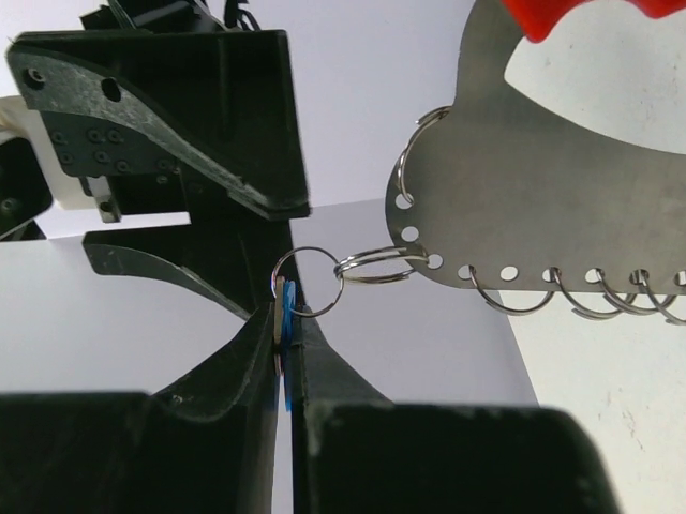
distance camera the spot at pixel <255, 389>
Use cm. approximately 8.0cm
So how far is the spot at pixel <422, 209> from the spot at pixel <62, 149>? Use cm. approximately 15.6cm
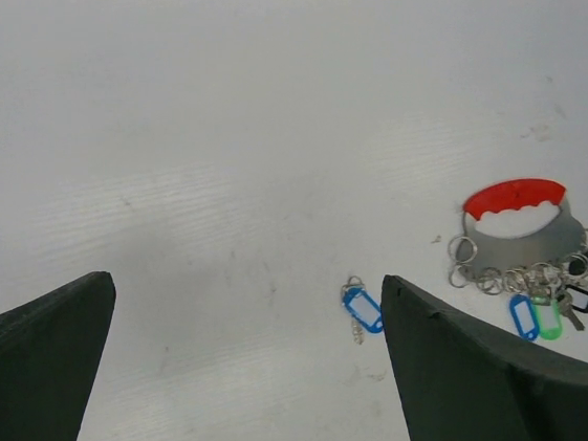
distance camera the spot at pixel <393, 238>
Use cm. approximately 41.1cm
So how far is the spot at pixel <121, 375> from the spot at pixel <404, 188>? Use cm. approximately 28.5cm
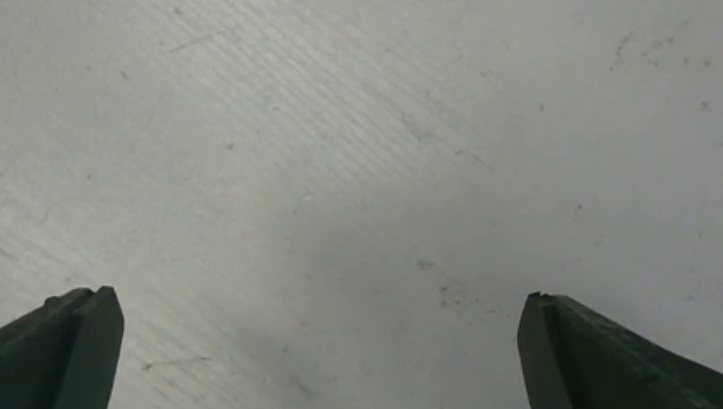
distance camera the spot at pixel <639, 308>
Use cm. approximately 22.5cm
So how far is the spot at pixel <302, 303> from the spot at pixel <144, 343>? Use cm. approximately 5.1cm
